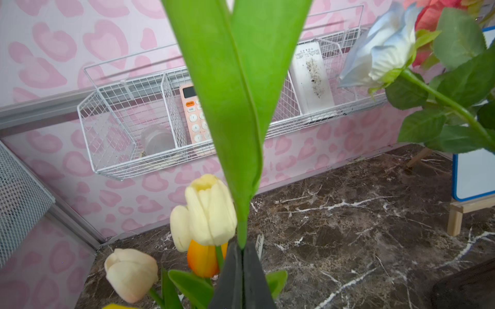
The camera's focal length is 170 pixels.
Operator: Would turning the camera left swing it toward or away from the flower at (x=131, y=268)?
Robot: toward
Operator: The flower at (x=131, y=268) would end up on which side, right or left, if the picture were turned through 360°?
Robot: left
